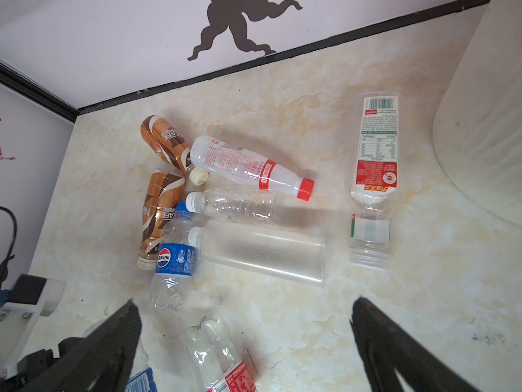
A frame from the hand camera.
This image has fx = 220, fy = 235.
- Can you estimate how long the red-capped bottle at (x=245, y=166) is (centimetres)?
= 20.2
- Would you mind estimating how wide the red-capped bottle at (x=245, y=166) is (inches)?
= 1.9
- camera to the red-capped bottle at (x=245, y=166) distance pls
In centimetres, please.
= 33.0
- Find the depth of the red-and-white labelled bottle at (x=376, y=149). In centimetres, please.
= 26.0
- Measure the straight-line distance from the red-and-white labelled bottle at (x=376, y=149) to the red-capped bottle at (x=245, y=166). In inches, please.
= 6.7
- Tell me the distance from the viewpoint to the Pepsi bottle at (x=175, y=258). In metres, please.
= 0.332
